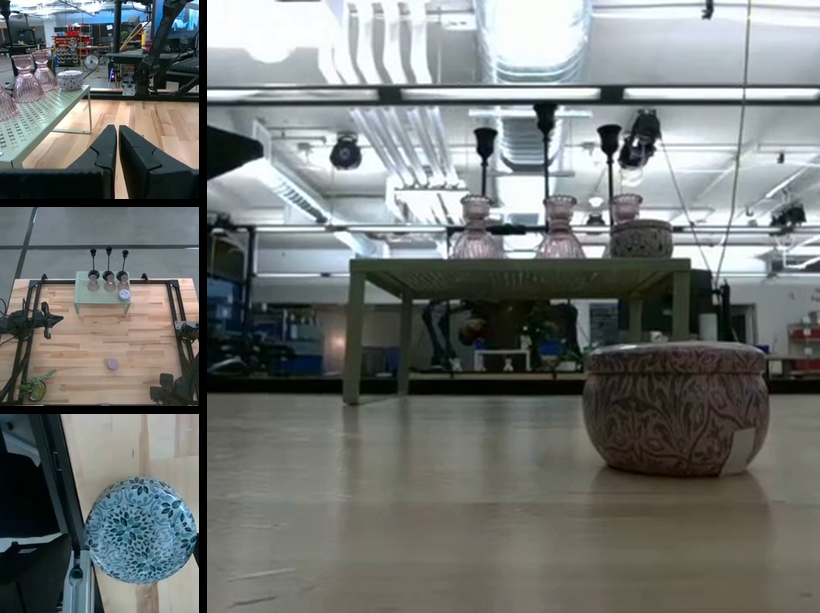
Measured from the fingertips, the blue-patterned puck near x=140, y=529 is 1.2 cm away.
